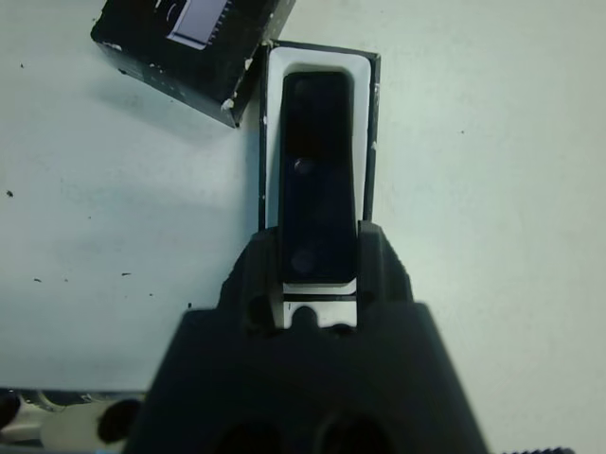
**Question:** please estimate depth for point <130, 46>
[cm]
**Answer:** 9.9

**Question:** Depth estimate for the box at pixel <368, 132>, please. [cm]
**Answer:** 11.9

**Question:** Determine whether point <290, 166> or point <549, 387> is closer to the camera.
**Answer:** point <290, 166>

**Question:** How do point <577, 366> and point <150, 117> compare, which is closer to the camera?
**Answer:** point <150, 117>

